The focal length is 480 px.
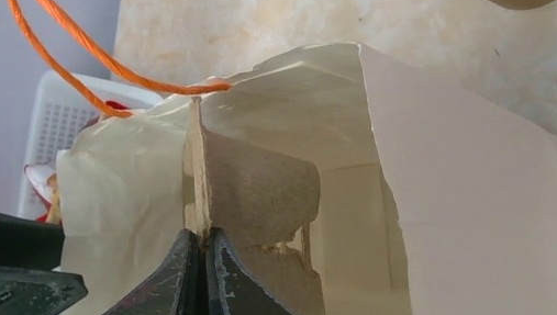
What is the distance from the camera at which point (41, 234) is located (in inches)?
10.21

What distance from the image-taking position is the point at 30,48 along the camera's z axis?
70.9 centimetres

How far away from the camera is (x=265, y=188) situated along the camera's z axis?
200 millimetres

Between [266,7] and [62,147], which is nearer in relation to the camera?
[266,7]

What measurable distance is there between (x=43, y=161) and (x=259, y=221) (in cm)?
63.3

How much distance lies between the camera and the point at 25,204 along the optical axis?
0.700m

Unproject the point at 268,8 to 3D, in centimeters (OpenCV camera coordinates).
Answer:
(-1.3, -16.8, 54.4)

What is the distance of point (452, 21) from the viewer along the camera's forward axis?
16.18 inches

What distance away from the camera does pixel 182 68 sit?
2.083ft

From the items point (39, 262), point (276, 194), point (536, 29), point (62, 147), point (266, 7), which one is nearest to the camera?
point (276, 194)

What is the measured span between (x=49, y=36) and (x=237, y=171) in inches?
26.91

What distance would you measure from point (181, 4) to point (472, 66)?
40.6 cm

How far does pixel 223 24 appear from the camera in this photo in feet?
1.938

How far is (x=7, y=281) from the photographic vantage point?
20.7cm

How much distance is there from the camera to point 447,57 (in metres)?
0.411

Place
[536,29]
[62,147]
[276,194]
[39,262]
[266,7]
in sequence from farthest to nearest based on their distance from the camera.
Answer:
[62,147] > [266,7] > [536,29] > [39,262] > [276,194]

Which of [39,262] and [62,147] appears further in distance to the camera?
[62,147]

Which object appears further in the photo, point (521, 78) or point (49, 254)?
point (521, 78)

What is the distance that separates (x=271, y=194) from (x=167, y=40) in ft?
1.701

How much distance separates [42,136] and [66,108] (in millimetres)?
58

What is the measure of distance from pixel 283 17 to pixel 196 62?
14.7 cm

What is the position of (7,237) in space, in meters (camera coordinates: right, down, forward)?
(-0.156, 0.046, 0.253)

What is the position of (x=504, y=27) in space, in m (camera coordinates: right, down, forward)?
(0.170, -0.098, 0.385)
